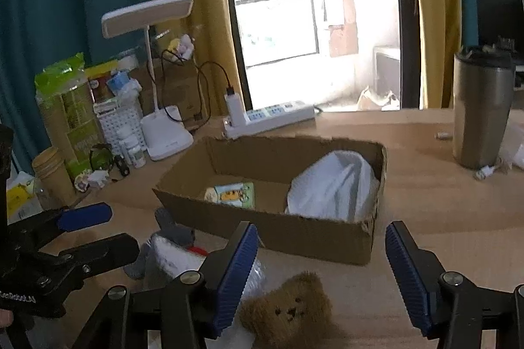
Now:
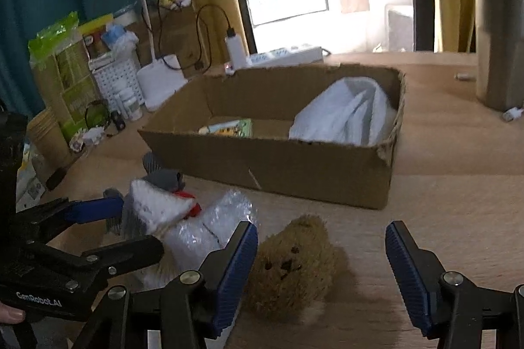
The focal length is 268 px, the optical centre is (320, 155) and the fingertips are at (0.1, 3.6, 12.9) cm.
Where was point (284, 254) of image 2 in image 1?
[289, 303]
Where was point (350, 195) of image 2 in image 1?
[340, 255]
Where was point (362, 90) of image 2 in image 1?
[350, 163]
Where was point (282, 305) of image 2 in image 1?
[290, 342]
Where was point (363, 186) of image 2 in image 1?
[350, 249]
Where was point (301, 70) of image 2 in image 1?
[298, 141]
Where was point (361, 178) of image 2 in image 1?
[349, 243]
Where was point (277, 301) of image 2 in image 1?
[286, 338]
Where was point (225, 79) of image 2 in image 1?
[229, 143]
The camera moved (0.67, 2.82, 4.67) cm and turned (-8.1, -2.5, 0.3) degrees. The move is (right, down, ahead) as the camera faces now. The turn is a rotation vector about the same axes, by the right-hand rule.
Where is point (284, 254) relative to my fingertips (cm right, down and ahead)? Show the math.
In image 1: (289, 303)
Lens distortion: too large to triangulate
Estimated depth ≈ 14.8 cm
Right of the camera ≈ -2.1 cm
Down from the camera ≈ 5.8 cm
Offset = (right, down, depth) - fingertips = (-2.1, 5.8, 14.8) - (0.1, 3.6, 12.9) = (-2.2, 2.2, 1.9) cm
Would the fingertips close on that exact spot? no
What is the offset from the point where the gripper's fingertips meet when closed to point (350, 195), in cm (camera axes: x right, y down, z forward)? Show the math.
In image 1: (340, 255)
Lens distortion: too large to triangulate
Estimated depth ≈ 19.7 cm
Right of the camera = (x - centre x) × depth / focal length = (350 - 320) × 19.7 / 268 = 2.2 cm
Down from the camera = (y - centre y) × depth / focal length = (195 - 155) × 19.7 / 268 = 2.9 cm
Offset = (right, down, depth) - fingertips = (2.2, 2.9, 19.7) - (0.1, 3.6, 12.9) = (2.1, -0.7, 6.8) cm
Would the fingertips close on that exact spot? no
